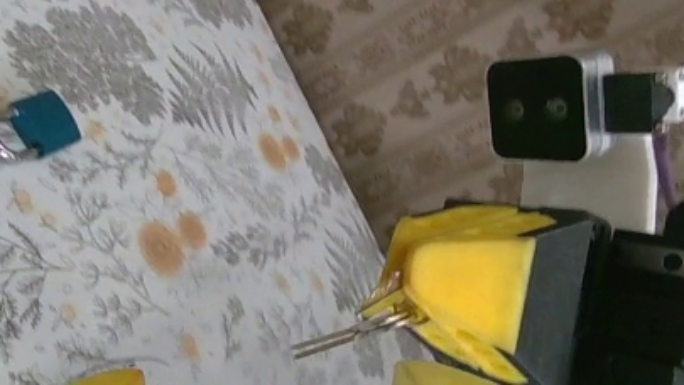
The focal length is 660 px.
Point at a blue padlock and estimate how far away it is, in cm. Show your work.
Location: (41, 120)
Edges: (20, 101), (44, 155)
Size in the image = sqrt((44 - 20)**2 + (155 - 101)**2) = 59 px
Real size ~ 3.5 cm
Distance from the camera = focal length * real size / size in the image = 660 * 3.5 / 59 = 39.2 cm
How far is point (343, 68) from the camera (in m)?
0.796
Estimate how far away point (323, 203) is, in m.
0.674
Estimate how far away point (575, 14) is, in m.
0.671
